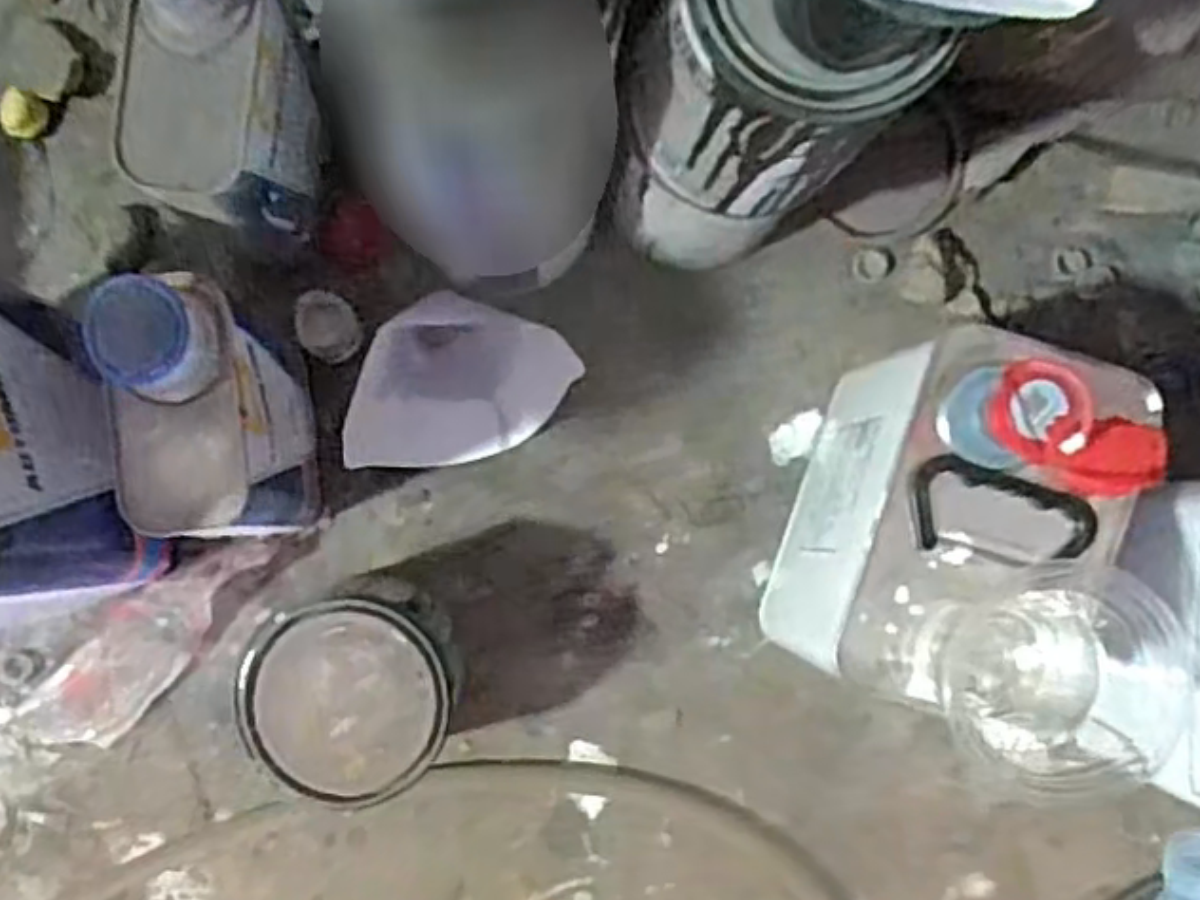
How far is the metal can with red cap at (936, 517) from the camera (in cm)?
57.0
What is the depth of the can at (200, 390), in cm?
56.7
